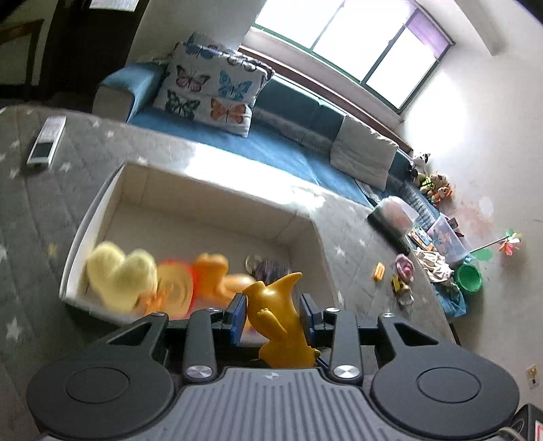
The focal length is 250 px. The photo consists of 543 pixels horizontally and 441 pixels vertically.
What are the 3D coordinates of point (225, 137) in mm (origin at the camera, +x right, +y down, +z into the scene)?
(-259, -546, 1271)

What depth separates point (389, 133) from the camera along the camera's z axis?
90.77 inches

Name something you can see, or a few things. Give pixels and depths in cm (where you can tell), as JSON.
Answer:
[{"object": "orange toy", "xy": [212, 273], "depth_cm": 25.3}, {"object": "open cardboard box", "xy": [102, 200], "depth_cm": 21.3}, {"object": "pale yellow plush", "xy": [119, 275], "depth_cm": 18.5}, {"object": "remote control", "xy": [46, 141]}]

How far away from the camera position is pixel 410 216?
0.672 m

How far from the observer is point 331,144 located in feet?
6.267

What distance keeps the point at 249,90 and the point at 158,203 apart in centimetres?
133.7

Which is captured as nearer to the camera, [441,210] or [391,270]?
[391,270]

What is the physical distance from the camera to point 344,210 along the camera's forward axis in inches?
23.99

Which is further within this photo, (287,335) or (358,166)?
(358,166)

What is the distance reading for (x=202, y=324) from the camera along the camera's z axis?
0.088 metres

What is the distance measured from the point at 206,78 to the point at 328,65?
1455 millimetres

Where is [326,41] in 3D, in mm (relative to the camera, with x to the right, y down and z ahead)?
(547, -2045, 1979)

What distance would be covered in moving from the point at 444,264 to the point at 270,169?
1.562m

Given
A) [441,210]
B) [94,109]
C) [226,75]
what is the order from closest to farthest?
[94,109] < [226,75] < [441,210]

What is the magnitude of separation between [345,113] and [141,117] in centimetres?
150.5

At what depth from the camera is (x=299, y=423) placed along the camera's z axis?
0.043 meters

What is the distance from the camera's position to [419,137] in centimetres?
234.1

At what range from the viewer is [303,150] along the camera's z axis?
5.618 ft
